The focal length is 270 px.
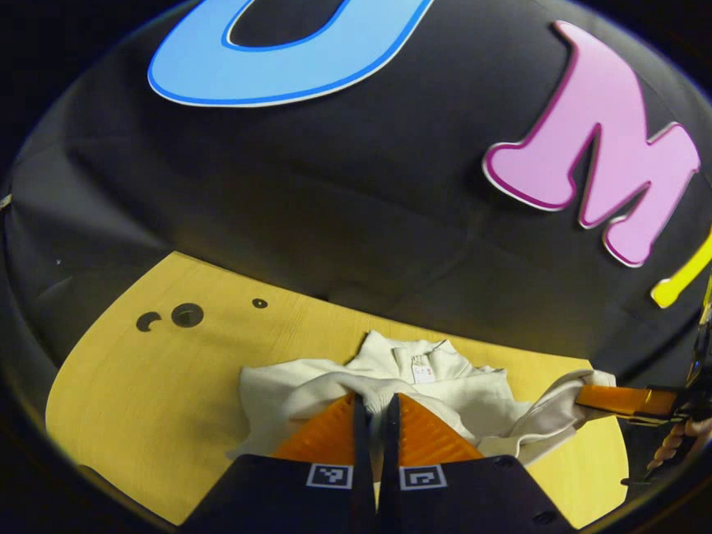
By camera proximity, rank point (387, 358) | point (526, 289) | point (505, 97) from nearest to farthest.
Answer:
point (505, 97) < point (526, 289) < point (387, 358)

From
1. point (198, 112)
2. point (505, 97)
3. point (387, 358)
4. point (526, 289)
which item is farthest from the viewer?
point (387, 358)

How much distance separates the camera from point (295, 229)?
334mm

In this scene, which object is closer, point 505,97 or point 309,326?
point 505,97

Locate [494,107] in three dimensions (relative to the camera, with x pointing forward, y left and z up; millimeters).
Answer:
(169, -117, 165)

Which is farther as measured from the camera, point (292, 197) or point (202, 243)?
point (202, 243)

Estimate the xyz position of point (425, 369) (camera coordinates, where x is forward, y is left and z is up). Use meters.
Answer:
(0.385, -0.111, -0.187)

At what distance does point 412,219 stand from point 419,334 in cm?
27.2

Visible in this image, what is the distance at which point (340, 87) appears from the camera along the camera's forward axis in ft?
0.606

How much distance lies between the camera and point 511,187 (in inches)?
8.62

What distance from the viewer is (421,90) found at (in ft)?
0.580

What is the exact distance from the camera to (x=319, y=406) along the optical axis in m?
0.126

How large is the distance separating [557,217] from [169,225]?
576 mm

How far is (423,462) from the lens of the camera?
0.216ft

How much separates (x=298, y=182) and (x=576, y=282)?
1.322 feet

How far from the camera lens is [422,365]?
38.9cm

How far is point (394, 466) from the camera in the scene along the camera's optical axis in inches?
2.56

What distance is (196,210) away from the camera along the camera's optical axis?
341mm

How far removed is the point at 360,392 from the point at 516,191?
0.248 metres

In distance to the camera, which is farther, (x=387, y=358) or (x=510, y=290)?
(x=387, y=358)

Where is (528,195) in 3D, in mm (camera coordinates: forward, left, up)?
(219, -174, 87)

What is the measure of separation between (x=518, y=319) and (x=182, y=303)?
570mm

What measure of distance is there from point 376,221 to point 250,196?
6.41 inches
